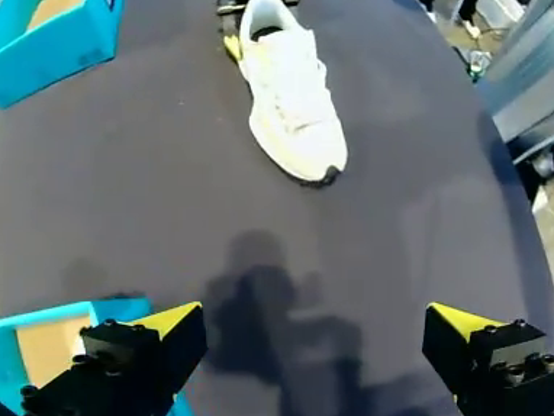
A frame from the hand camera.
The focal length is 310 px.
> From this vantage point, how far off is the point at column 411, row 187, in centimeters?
42.0 cm
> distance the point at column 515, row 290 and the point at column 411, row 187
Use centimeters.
26.6 cm
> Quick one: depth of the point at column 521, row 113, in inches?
25.2 in
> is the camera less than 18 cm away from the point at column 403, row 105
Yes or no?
No
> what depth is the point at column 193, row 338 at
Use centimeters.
10.4 cm
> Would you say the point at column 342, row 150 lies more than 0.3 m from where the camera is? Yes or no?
Yes
